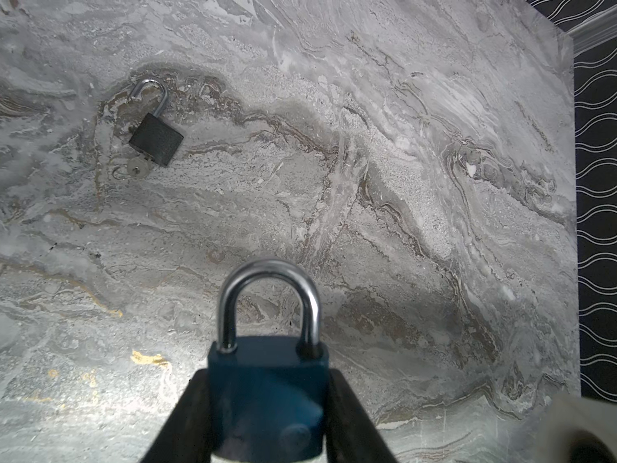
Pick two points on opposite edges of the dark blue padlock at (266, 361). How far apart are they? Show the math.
True size ≈ 3.5 cm
Opposite edges: (208, 361), (328, 361)
Size in the image = 328 − 208 = 120 px
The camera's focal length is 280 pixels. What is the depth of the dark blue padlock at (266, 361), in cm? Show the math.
Distance = focal length × true size ÷ size in the image = 280 × 3.5 ÷ 120 = 8.2 cm
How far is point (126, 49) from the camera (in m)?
0.224
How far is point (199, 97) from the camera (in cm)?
24.4
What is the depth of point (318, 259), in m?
0.281
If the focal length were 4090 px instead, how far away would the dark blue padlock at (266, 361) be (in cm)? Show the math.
Distance = focal length × true size ÷ size in the image = 4090 × 3.5 ÷ 120 = 119.3 cm
